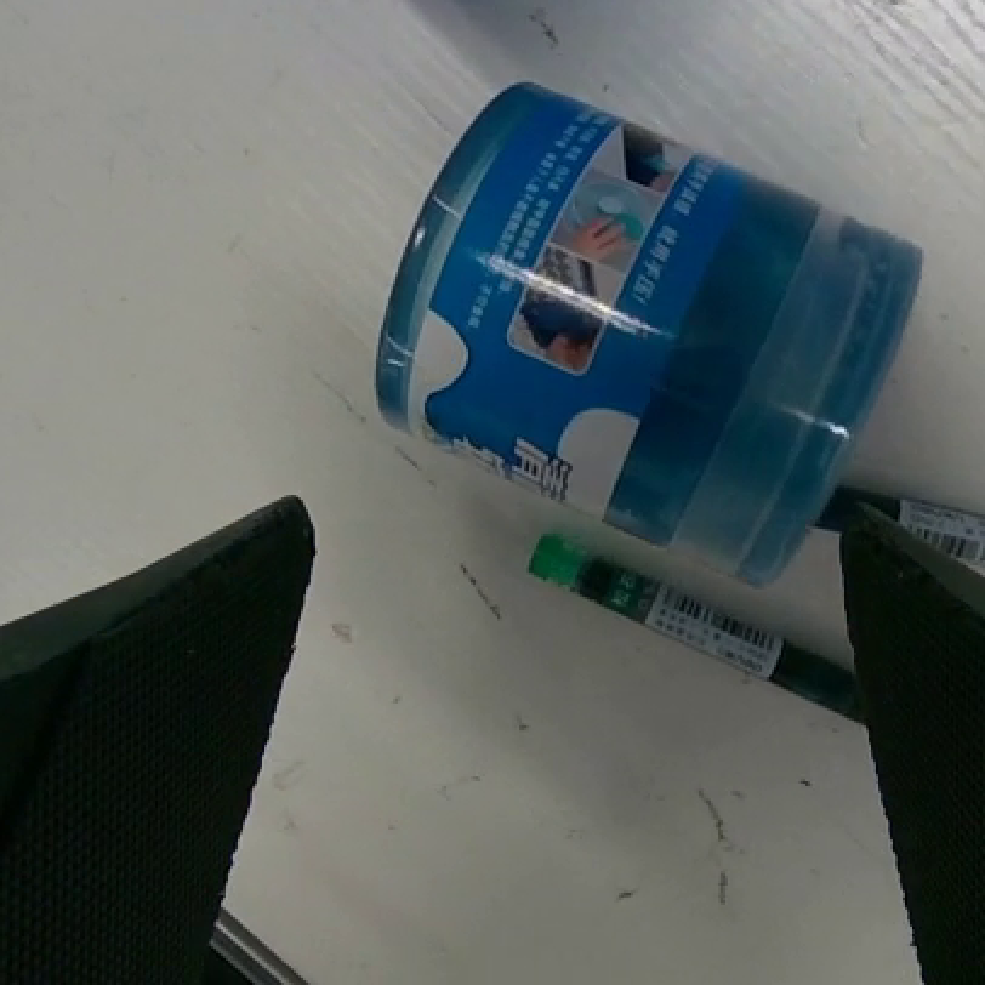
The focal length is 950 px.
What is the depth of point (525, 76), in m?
0.187
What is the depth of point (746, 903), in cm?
23.9
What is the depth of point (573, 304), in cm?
13.4
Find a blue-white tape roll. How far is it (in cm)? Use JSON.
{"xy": [636, 343], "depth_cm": 13.4}
